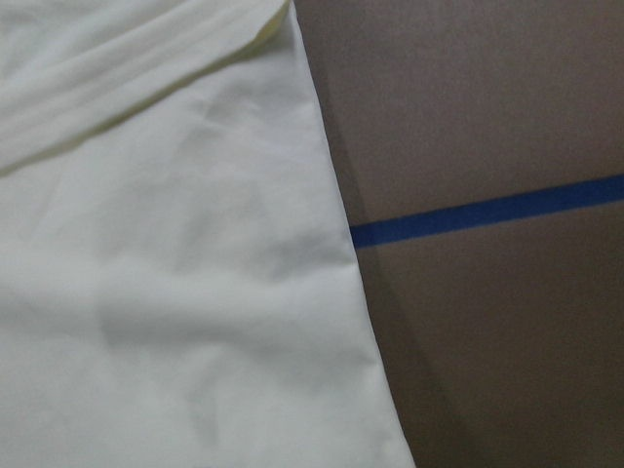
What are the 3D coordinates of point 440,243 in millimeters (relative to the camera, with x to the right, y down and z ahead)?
(52, 4, 183)

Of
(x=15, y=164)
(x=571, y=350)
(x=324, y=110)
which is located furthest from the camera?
(x=15, y=164)

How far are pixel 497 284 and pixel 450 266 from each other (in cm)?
1.9

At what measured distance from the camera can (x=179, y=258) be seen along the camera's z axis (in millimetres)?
192

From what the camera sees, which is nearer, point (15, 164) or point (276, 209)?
point (276, 209)

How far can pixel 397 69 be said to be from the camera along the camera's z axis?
191mm

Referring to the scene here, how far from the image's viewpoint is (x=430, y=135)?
0.19 m

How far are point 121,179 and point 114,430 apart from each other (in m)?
0.11

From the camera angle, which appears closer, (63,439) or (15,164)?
(63,439)

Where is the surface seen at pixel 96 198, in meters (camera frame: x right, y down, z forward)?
(-0.100, -0.016, 0.208)

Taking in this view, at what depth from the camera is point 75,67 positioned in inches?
8.64

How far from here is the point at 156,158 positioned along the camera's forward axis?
20.1cm

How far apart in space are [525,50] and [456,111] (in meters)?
0.04

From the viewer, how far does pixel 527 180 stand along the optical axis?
0.18 metres

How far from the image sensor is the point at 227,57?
8.01 inches

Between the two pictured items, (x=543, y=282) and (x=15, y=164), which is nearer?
(x=543, y=282)

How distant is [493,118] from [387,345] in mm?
102

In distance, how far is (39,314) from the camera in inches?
8.27

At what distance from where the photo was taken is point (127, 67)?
0.21m

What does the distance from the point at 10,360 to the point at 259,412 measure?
0.412 ft

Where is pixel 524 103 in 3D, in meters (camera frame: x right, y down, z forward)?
(0.084, -0.052, 0.181)

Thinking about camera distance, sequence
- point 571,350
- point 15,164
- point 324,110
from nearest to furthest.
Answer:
point 571,350 < point 324,110 < point 15,164

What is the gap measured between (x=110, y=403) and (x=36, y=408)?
0.129ft
